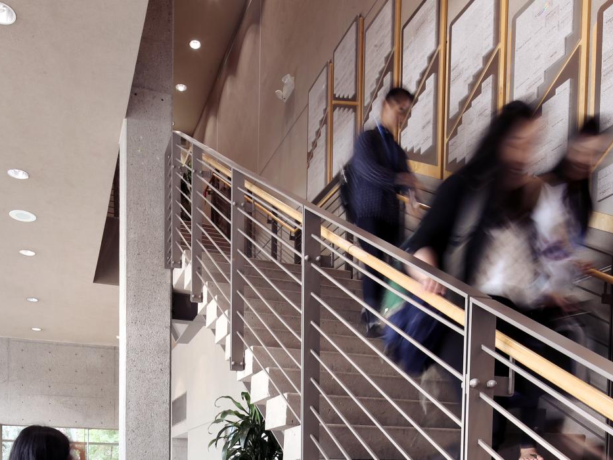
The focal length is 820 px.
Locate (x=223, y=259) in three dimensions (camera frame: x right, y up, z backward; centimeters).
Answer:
(-53, -19, -523)

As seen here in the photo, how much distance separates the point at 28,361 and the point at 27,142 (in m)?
11.3

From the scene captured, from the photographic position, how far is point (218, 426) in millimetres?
6810

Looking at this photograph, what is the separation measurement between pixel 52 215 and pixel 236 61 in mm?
3461

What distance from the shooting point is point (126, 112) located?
5.58m

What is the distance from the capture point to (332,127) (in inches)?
259

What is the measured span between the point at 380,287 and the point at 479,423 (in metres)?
1.55

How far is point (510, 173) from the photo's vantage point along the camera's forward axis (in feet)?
10.1

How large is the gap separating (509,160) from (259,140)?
601 centimetres

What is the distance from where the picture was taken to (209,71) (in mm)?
11987

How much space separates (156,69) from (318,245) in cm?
337

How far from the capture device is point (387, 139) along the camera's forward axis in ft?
11.9

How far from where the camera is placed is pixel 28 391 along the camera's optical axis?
16.3m

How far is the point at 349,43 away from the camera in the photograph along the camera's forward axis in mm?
6324

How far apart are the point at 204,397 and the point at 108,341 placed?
9735 millimetres

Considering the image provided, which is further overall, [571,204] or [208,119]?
[208,119]

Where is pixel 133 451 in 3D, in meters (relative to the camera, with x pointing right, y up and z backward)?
(-1.04, -1.33, -4.86)

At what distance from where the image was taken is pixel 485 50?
4.44 m

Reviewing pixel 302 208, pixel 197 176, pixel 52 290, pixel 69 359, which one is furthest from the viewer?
pixel 69 359

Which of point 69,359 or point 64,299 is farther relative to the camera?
point 69,359

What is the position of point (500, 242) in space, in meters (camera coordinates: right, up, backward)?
(0.68, -0.04, -2.92)

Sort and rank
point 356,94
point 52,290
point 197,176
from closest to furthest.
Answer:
point 197,176 < point 356,94 < point 52,290

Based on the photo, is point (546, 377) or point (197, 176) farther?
point (197, 176)
